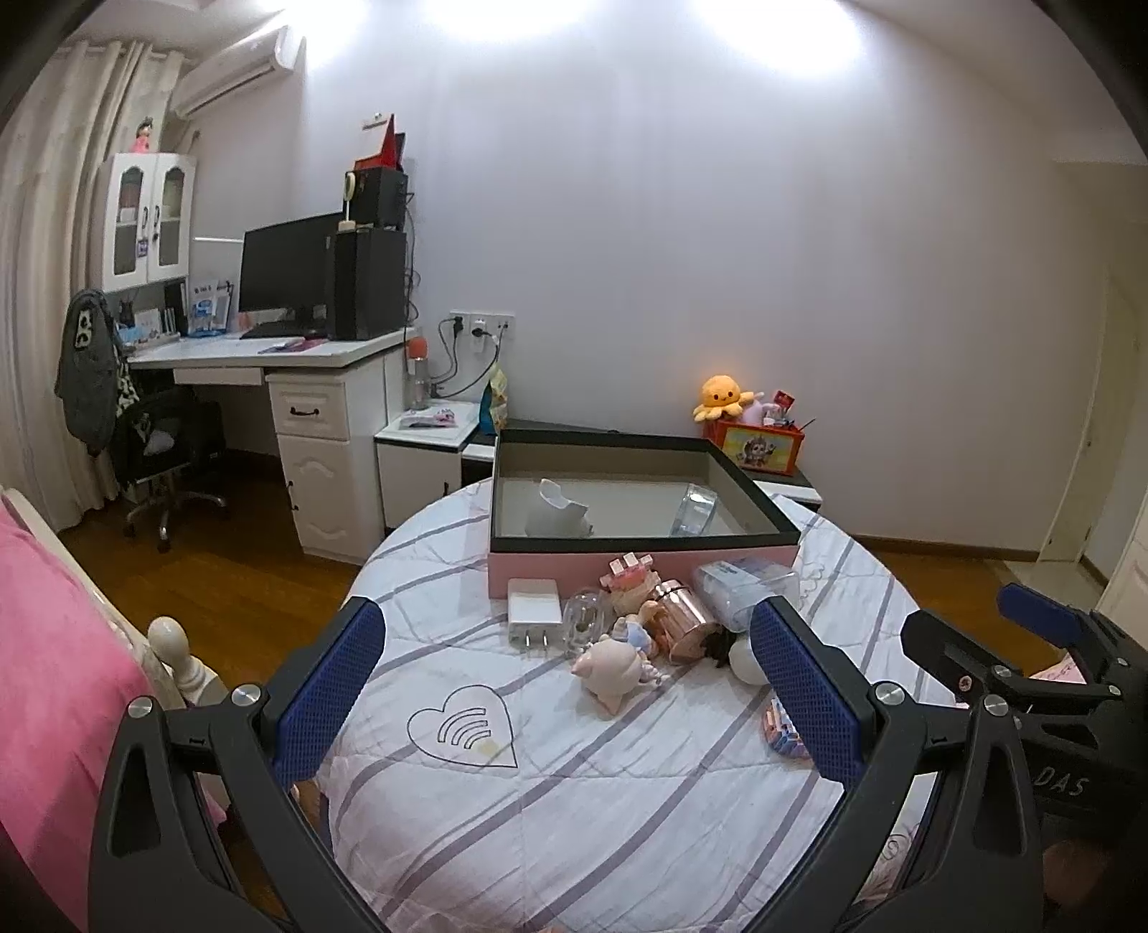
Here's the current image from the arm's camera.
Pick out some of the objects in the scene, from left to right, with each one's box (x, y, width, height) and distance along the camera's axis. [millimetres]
1. black computer monitor: [239, 213, 103, 121]; 1334 mm
2. black speaker: [326, 227, 80, 113]; 1196 mm
3. black speaker: [350, 167, 58, 63]; 1123 mm
4. pink open box: [488, 428, 311, 171]; 540 mm
5. white power adapter: [507, 578, 57, 72]; 308 mm
6. pink plush toy: [571, 634, 88, 82]; 257 mm
7. rose gold cup: [651, 580, 69, 83]; 293 mm
8. clear plastic package: [670, 483, 48, 54]; 405 mm
9. orange octopus plush: [693, 375, 62, 47]; 1387 mm
10. clear plastic package: [693, 555, 107, 78]; 281 mm
11. white ball: [729, 634, 39, 52]; 268 mm
12. pink plush toy: [737, 392, 28, 34]; 1380 mm

